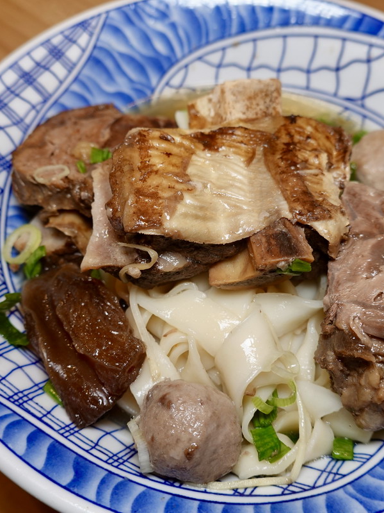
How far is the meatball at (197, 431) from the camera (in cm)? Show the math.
Edge pixels: (139, 429), (241, 429)
Real span ≈ 3.3 cm
Apparent span = 241 − 139 = 102 px
Focal length ≈ 510 px
Distance = focal length × real span / apparent span = 510 × 3.3 / 102 = 16.5 cm
